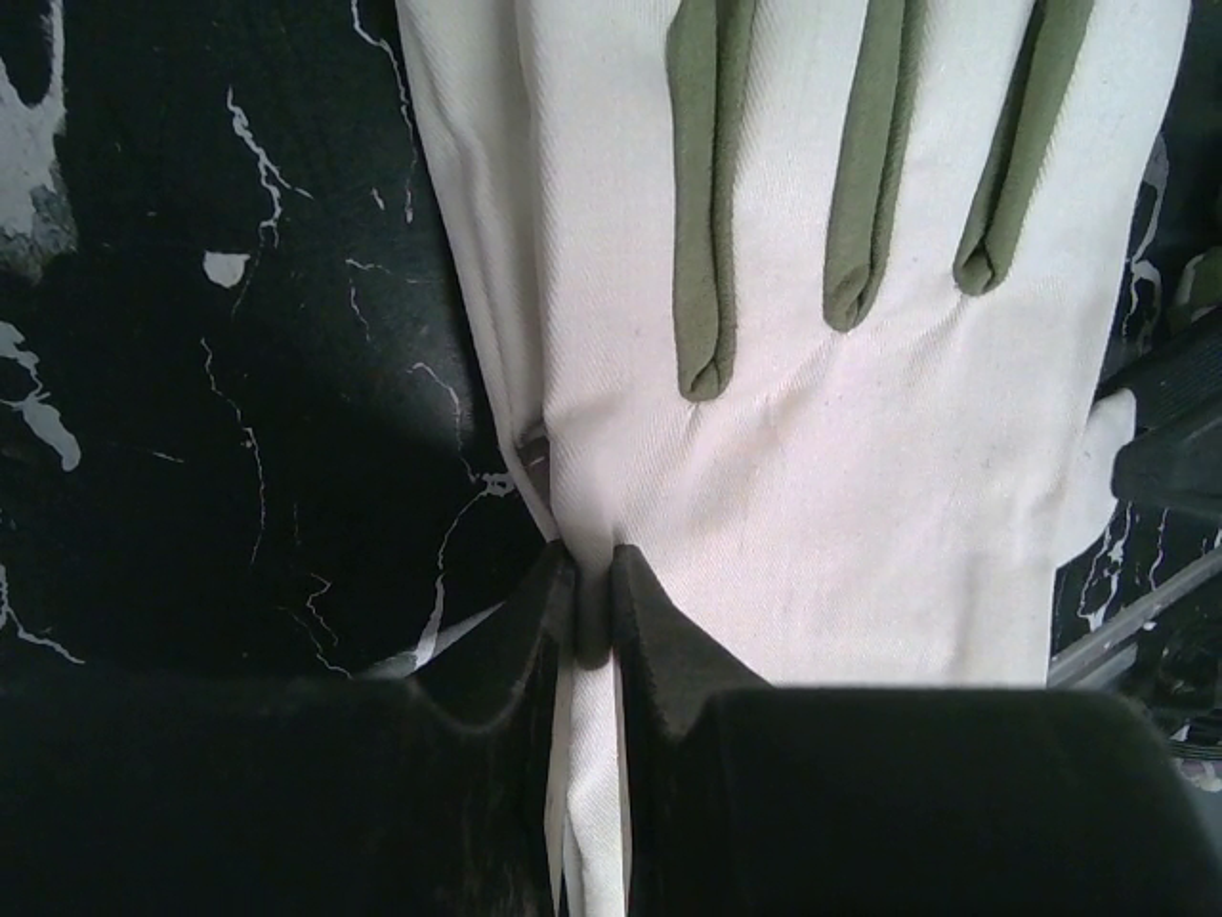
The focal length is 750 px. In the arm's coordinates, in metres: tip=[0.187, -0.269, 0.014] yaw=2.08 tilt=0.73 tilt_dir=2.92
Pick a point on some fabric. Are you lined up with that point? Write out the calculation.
Fabric: pixel (863, 514)
Going straight down, the gripper lands at: (581, 550)
Offset right in the image ≈ 0.078 m
Offset up in the image ≈ -0.007 m (measured parallel to the ground, though from here the point appears above the landing spot)
Image right, in the arm's axes = (cos(yaw), sin(yaw)) = (cos(2.08), sin(2.08)) = (-0.487, 0.873)
Image up, in the arm's axes = (-sin(yaw), cos(yaw)) = (-0.873, -0.487)
Move = offset right × image right + offset up × image up = 0.078 × (-0.487, 0.873) + (-0.007) × (-0.873, -0.487) = (-0.032, 0.072) m
Target = tip + move = (0.187, -0.269) + (-0.032, 0.072) = (0.155, -0.197) m
Distance to move = √((-0.032)² + 0.072²) = 0.079 m
Lined up (within 0.02 m)? 0.079 ≥ 0.02, so no
